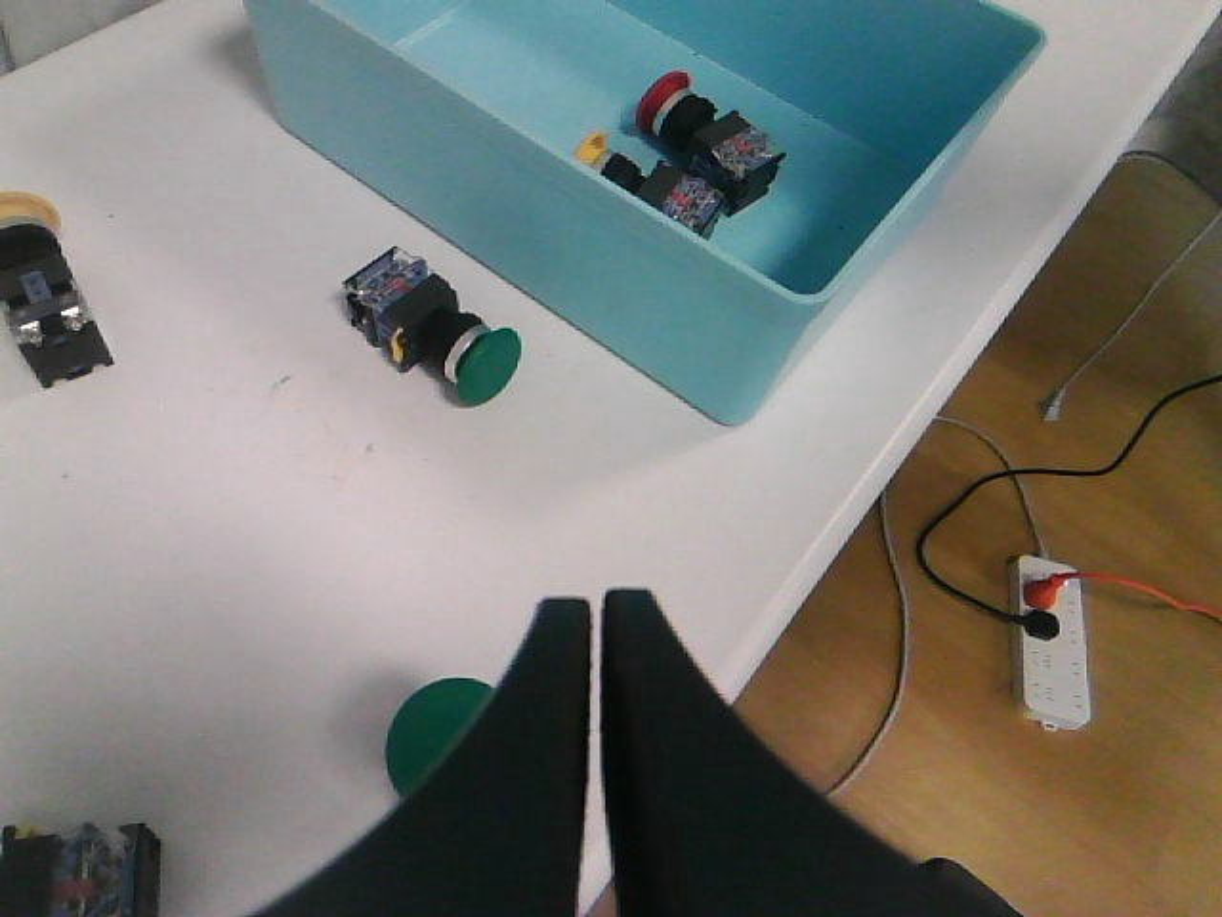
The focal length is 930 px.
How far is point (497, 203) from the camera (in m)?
0.412
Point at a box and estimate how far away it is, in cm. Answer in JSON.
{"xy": [455, 104], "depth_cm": 38.1}
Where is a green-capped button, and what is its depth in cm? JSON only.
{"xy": [485, 367], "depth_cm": 39.8}
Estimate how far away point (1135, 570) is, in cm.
135.6
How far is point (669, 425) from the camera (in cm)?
42.3
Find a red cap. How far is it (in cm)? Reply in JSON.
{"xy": [676, 81], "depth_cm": 49.8}
